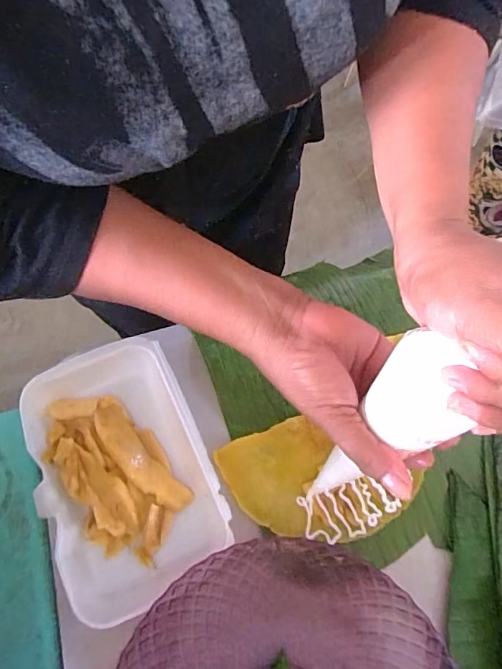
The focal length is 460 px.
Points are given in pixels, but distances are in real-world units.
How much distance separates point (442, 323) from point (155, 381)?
0.759ft

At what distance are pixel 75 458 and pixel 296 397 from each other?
168 mm

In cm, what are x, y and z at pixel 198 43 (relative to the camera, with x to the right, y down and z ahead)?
(-2.2, -12.0, 17.9)

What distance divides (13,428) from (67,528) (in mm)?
101

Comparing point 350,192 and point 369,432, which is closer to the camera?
point 369,432

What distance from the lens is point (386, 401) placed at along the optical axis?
26.4 centimetres

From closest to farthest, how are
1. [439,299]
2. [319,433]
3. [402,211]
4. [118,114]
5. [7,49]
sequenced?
1. [7,49]
2. [118,114]
3. [439,299]
4. [402,211]
5. [319,433]

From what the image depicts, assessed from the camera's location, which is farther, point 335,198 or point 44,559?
point 335,198

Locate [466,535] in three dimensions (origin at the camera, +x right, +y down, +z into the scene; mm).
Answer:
(155, 144, 345)

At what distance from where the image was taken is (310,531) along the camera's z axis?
342 mm

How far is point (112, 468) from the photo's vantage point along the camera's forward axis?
0.33 meters

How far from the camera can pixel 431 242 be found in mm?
234

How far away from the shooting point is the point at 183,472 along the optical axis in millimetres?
348

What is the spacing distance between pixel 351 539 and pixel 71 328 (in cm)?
108.0

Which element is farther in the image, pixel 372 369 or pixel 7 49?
pixel 372 369

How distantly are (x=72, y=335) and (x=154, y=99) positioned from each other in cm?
113.6

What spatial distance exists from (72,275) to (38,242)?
28 mm

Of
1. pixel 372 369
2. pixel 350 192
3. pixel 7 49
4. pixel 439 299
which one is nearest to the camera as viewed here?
pixel 7 49

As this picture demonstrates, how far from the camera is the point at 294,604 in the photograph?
0.32 meters

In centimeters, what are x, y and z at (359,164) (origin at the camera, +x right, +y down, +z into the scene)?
(35.2, -55.5, 145.6)

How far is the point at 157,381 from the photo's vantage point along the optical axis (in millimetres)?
369

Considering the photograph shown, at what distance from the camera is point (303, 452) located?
14.24 inches

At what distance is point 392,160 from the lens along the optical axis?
0.28 metres
